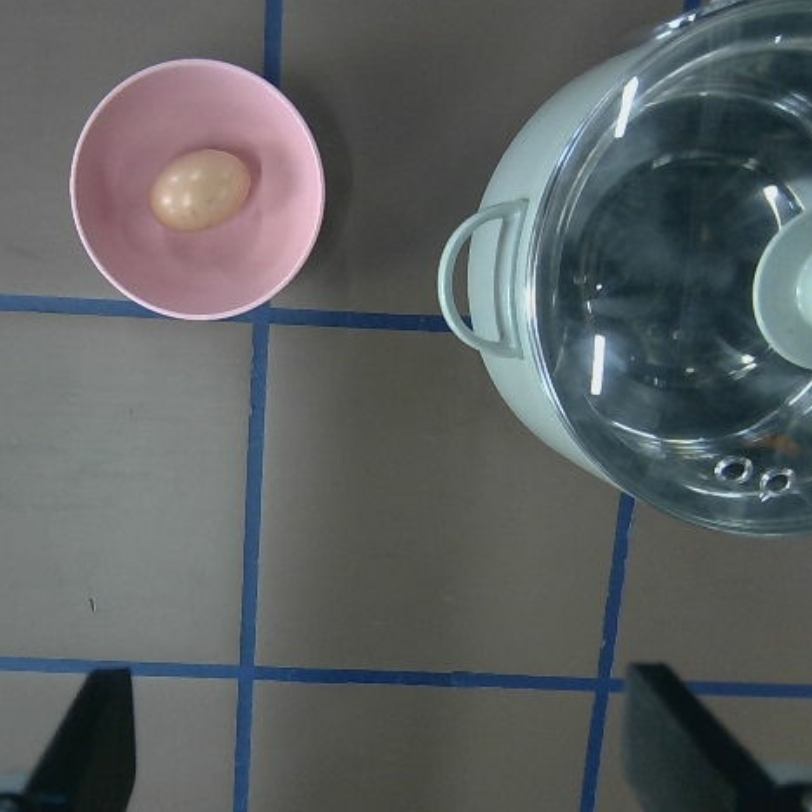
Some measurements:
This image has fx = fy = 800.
If a zoomed-in crop is centered on the egg at 202,186 and I want it on the lid at 672,273 instead, which way do I slide the crop, left or right? Format: JSON
=> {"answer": "right"}
Looking from the camera, where would a wedge on the egg at 202,186 stop it from drifting sideways into the lid at 672,273, left or right? Format: JSON
=> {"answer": "right"}
